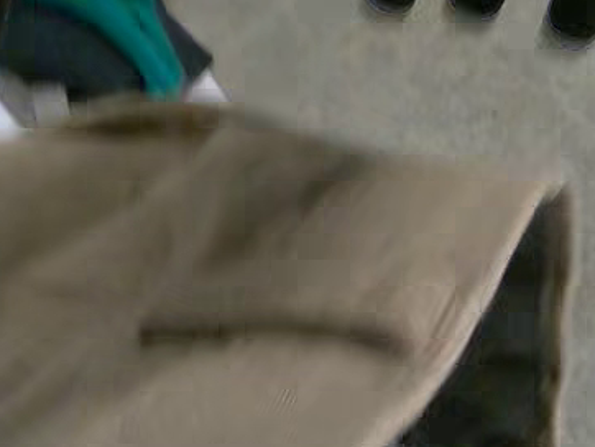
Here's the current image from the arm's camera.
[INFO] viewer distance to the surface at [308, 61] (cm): 71.7
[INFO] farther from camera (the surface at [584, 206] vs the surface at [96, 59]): surface at [584, 206]
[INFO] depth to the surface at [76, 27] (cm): 36.9
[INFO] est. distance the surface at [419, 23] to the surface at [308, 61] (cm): 12.9
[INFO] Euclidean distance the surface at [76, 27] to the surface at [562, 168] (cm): 43.8
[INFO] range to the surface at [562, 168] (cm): 59.3
